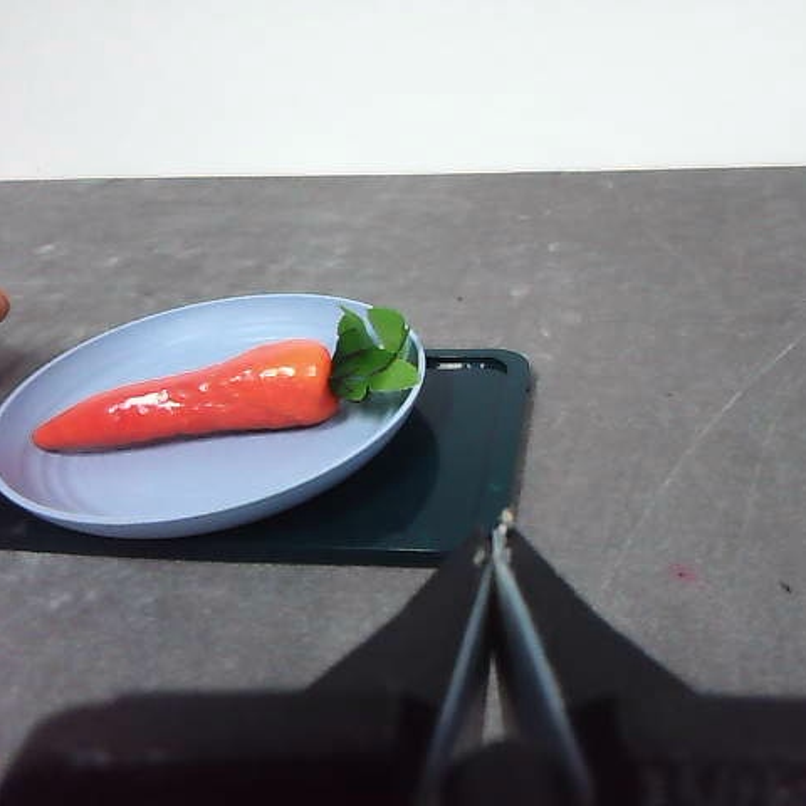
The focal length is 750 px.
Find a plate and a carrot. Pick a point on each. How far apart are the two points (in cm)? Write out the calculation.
Plate: pixel (180, 487), depth ≈ 33.6 cm
Carrot: pixel (284, 385), depth ≈ 34.6 cm
Difference in the image plane ≈ 6.3 cm
Depth difference = 34.6 - 33.6 = 1.0 cm
Straight-line distance = √(difference in the image plane² + depth difference²) = √(6.3² + 1.0²) = 6.4 cm
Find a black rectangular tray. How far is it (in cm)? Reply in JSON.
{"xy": [440, 482], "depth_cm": 33.4}
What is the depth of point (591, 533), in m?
0.310
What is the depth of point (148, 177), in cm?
79.3
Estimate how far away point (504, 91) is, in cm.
70.0
